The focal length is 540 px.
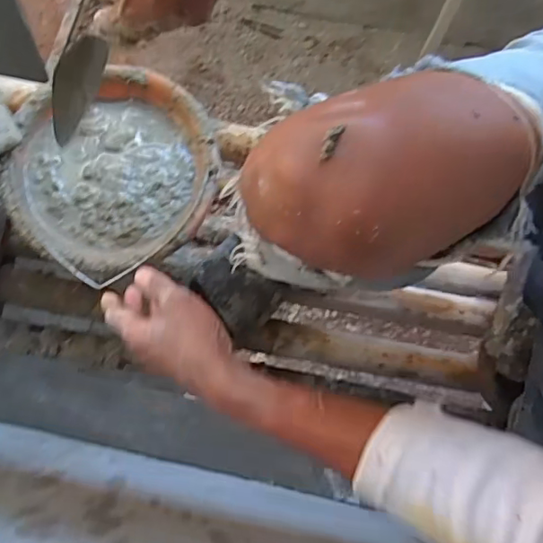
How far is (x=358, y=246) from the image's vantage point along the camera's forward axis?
31.5cm

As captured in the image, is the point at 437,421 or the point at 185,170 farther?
the point at 185,170

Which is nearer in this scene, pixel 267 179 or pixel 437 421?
pixel 267 179

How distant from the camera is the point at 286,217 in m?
0.314

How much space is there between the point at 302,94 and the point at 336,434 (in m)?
0.260

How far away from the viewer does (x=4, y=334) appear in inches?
28.19

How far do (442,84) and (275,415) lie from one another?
0.863 feet

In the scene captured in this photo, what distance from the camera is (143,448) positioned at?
2403mm

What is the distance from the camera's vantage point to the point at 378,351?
813 mm

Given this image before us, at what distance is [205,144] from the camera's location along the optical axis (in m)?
0.644

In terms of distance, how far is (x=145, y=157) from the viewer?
65.0cm

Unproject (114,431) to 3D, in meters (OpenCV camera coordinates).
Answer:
(-0.709, 0.667, 2.375)

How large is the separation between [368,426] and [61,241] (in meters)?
0.382

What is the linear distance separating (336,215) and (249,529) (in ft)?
3.982

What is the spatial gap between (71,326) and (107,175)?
244mm

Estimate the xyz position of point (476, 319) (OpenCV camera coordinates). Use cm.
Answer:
(28.4, 5.7, 85.9)

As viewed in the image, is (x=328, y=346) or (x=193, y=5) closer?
(x=193, y=5)

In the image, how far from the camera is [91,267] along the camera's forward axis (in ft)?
1.933

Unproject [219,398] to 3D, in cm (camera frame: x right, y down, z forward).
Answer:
(-4.6, 9.3, 43.7)

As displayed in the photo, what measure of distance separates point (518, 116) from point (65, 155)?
1.631ft

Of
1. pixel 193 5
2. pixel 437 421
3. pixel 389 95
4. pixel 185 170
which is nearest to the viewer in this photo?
pixel 389 95

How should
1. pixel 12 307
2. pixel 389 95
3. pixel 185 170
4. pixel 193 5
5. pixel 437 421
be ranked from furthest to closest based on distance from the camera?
pixel 12 307
pixel 185 170
pixel 437 421
pixel 193 5
pixel 389 95

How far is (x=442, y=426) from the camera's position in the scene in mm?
432
